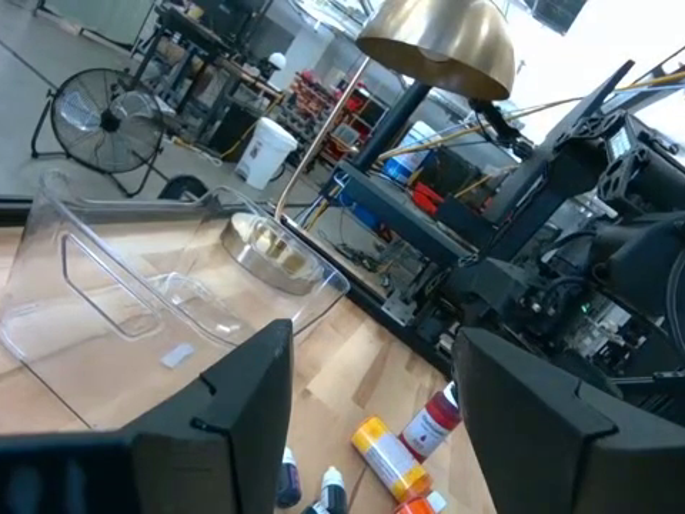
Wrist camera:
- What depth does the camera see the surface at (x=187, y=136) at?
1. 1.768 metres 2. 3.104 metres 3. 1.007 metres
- 2
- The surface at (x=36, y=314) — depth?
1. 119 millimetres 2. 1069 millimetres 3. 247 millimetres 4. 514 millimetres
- 3
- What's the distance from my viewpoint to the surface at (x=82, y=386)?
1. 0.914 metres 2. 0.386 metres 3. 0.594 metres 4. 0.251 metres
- 4
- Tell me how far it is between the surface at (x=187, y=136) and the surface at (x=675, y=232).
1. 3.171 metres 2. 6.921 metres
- 1
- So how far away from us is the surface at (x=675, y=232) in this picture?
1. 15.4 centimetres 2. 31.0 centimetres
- 2
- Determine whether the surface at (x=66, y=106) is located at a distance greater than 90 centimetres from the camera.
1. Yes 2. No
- 1
